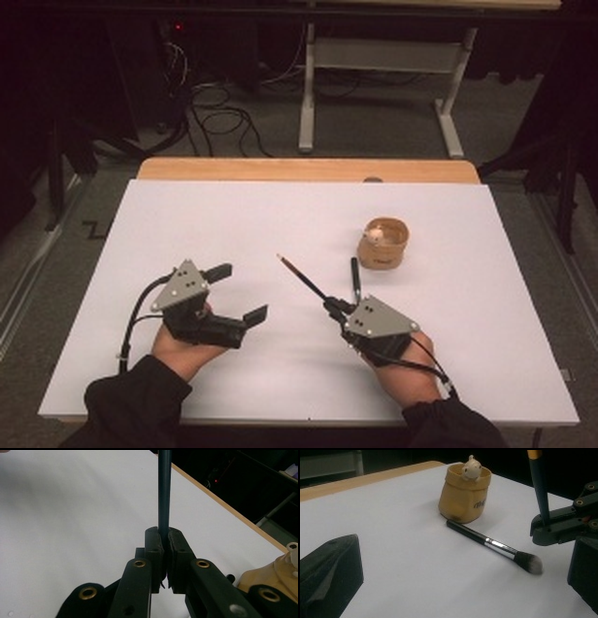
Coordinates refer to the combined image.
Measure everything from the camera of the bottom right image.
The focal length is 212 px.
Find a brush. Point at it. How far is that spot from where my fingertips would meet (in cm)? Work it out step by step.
Where the fingertips would meet: pixel (462, 546), depth ≈ 11.4 cm
Brush: pixel (494, 546), depth ≈ 29.6 cm
Ahead = object depth - fingertip depth = 29.6 - 11.4 = 18.2 cm
Right of the fingertips ≈ 6.1 cm
Down from the fingertips ≈ 1.3 cm
Distance = sqrt(ahead^2 + right^2 + down^2) = sqrt(18.2^2 + 6.1^2 + 1.3^2) = 19.2 cm
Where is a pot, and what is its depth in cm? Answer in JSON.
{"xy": [465, 494], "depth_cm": 32.0}
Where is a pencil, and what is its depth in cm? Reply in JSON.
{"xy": [535, 453], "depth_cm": 12.0}
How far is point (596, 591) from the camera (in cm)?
7.8
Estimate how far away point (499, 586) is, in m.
0.25
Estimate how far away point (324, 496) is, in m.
0.37
